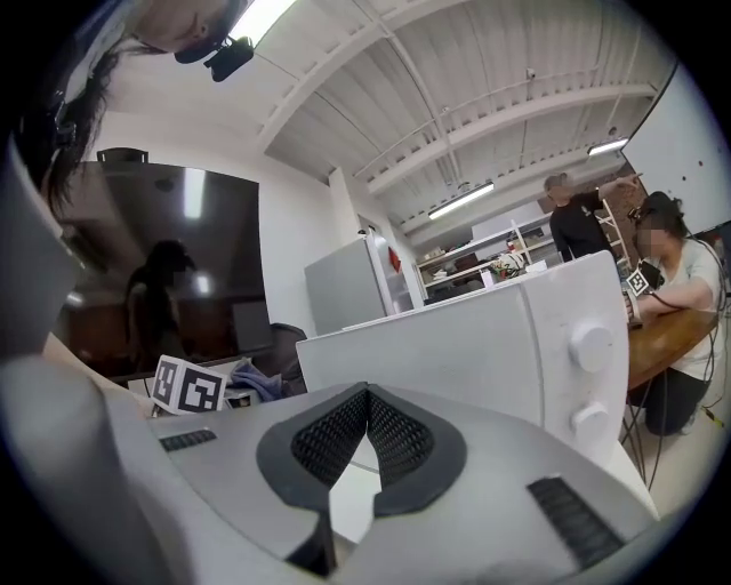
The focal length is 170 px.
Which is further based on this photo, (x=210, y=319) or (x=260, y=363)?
(x=260, y=363)

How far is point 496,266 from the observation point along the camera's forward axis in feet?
4.638

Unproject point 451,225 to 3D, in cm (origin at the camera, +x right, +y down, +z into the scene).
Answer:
(177.9, -146.1, 328.9)

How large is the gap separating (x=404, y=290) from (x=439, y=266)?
278.7 cm

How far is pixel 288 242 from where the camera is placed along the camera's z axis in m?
1.214

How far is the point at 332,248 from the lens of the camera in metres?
1.614

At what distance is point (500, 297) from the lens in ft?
0.430

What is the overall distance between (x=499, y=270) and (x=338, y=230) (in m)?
1.658

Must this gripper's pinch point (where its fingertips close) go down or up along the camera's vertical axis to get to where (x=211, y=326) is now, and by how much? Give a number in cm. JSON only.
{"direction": "down", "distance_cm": 3.9}

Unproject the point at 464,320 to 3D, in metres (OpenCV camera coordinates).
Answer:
(0.092, 0.024, 0.150)

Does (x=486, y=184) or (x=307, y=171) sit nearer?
(x=307, y=171)

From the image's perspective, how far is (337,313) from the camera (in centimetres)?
103.0

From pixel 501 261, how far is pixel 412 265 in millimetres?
2036

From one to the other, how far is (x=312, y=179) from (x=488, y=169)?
114.73 inches

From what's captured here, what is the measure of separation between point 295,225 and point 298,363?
1.120 meters

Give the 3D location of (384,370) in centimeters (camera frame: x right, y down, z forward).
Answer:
(2.1, 9.4, 20.3)

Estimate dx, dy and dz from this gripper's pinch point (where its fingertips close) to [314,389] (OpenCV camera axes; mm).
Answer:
(-91, 122, 182)

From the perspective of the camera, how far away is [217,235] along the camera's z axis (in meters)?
0.456

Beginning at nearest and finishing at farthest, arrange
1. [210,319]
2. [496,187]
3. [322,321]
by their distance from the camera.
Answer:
1. [210,319]
2. [322,321]
3. [496,187]

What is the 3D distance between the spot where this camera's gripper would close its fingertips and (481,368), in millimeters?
121

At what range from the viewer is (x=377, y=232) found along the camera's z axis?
6.577ft

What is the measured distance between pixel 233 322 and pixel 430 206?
12.156ft

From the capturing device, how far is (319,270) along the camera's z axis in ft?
3.566

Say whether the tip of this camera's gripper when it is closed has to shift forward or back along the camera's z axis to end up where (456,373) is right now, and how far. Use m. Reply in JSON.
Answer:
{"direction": "forward", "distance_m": 0.047}

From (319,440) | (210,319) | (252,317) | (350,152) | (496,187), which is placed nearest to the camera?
(319,440)

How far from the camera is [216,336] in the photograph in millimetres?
400

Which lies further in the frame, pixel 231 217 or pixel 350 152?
pixel 350 152
